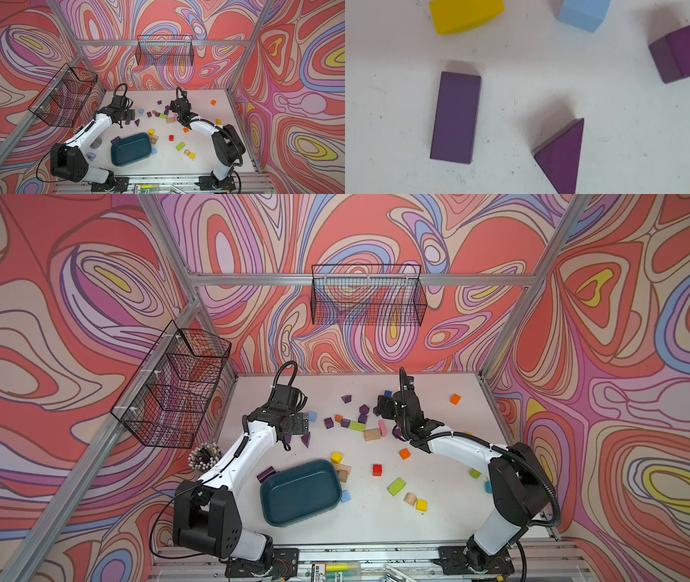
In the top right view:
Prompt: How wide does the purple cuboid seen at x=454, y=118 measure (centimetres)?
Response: About 3.0 centimetres.

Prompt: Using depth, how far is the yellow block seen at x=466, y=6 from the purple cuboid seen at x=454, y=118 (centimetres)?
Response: roughly 7.8 centimetres

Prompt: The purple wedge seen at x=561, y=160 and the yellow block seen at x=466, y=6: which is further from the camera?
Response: The yellow block sits farther back.

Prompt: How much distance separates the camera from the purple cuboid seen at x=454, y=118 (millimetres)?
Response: The purple cuboid seen at x=454, y=118 sits about 236 millimetres away.

